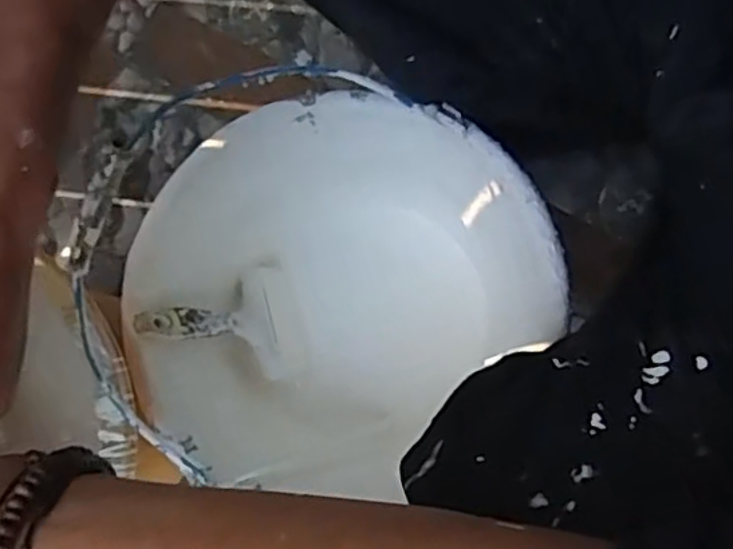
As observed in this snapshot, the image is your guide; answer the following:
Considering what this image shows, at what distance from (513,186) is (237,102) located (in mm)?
348

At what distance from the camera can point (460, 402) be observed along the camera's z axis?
39.3 cm

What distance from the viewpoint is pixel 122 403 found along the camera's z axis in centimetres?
47.1

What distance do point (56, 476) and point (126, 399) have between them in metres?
0.177

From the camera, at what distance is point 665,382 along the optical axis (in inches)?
14.02

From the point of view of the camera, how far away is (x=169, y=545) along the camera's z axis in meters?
0.273

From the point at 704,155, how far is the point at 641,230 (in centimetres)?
30.5

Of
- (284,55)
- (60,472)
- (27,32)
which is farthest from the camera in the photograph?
(284,55)

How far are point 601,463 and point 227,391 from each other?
1.188 ft

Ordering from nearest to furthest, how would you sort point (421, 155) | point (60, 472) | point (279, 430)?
1. point (60, 472)
2. point (421, 155)
3. point (279, 430)

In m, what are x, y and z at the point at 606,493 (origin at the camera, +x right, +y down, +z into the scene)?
(0.100, 0.091, 0.322)

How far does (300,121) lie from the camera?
21.15 inches

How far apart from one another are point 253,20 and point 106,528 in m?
0.580

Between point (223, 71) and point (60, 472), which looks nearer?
point (60, 472)

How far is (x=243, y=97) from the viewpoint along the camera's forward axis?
2.448ft

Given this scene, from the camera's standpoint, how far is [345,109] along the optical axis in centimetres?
53.1

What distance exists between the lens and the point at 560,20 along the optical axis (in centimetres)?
37.2

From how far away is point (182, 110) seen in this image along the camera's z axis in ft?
2.474

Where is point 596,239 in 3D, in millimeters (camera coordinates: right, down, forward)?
(203, -31, 684)

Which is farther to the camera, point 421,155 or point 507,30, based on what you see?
point 421,155

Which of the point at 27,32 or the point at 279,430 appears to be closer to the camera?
the point at 27,32

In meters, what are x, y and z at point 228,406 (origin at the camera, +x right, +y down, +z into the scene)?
(-0.111, 0.106, 0.619)

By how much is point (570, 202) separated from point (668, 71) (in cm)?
32.5
